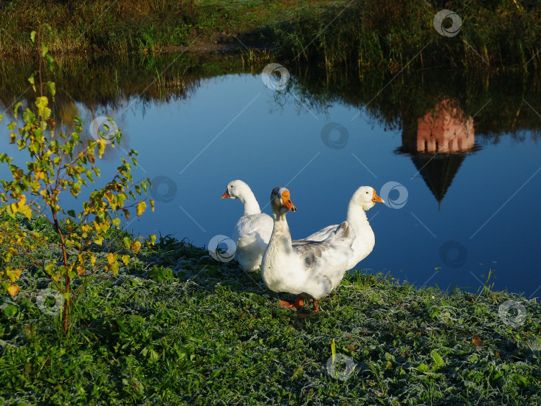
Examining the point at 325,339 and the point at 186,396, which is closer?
the point at 186,396

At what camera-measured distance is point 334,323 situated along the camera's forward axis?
5.44 metres

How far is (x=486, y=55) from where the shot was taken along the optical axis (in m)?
15.9

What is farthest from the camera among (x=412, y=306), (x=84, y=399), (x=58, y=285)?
(x=412, y=306)

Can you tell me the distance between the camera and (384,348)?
4.89 m

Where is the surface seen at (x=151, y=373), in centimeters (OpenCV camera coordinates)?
(-81, 116, 439)

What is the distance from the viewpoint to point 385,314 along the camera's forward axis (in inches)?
219

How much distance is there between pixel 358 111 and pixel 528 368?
9.89 meters

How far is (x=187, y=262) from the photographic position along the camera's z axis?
267 inches

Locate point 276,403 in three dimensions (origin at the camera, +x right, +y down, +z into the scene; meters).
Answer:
(0.04, 1.32, 4.27)

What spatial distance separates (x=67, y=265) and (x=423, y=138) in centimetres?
860

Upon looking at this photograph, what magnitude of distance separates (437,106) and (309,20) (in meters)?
6.55

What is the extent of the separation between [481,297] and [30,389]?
3.99 m

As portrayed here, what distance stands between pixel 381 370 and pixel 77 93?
1442 centimetres

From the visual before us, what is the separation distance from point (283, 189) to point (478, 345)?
76.2 inches

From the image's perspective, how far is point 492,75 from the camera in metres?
15.8

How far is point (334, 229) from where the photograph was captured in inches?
273

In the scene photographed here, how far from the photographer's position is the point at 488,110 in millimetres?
13247

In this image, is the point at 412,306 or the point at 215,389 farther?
the point at 412,306

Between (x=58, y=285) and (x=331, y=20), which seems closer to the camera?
(x=58, y=285)

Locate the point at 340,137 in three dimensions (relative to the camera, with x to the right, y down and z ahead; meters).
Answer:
(1.32, -1.23, 12.22)

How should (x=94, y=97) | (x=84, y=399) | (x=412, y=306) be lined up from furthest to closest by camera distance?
1. (x=94, y=97)
2. (x=412, y=306)
3. (x=84, y=399)

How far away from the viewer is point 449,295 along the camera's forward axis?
6357mm
